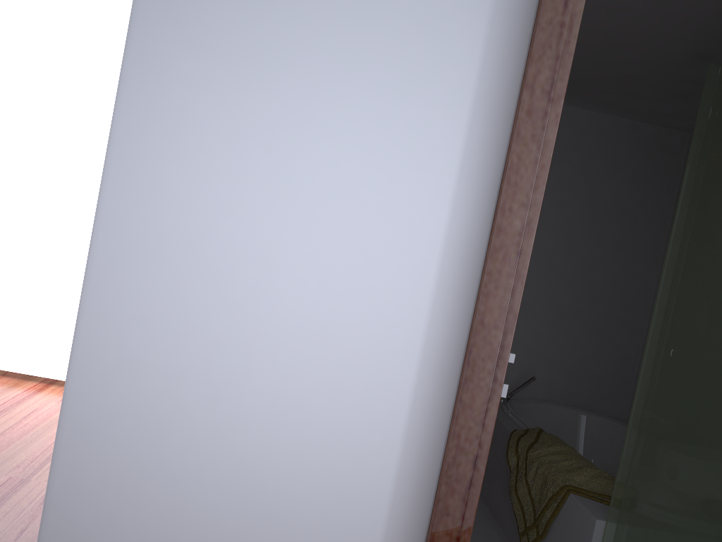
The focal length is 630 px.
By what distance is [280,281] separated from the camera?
119 cm

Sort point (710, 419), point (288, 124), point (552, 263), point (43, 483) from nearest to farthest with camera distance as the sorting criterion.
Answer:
point (288, 124) < point (710, 419) < point (43, 483) < point (552, 263)

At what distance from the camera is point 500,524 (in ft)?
10.1

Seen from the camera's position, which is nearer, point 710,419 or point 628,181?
point 710,419

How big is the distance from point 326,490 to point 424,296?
0.43 meters

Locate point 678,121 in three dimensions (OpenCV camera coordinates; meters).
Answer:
(1.90, -0.90, 3.75)

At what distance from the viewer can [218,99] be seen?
1163 mm

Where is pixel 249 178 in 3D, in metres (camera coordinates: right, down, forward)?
(-0.21, -0.17, 1.18)

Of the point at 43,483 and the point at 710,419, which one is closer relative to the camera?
the point at 710,419

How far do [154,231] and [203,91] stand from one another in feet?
0.90

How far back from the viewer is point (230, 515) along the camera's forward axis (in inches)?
47.9

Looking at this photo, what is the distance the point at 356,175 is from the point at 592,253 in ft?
10.3

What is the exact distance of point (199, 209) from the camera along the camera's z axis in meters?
1.17

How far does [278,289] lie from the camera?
120 cm

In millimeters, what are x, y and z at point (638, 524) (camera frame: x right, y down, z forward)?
(917, 837, 2066)

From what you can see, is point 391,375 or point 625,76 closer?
point 391,375

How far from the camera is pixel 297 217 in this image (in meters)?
1.19

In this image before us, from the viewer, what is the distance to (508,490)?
3058mm

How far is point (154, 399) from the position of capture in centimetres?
119

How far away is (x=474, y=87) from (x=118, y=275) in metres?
0.76

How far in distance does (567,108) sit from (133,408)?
345 cm

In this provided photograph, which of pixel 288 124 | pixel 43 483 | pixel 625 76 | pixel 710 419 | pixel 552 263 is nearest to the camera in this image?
pixel 288 124

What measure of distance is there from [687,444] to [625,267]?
2.28 metres
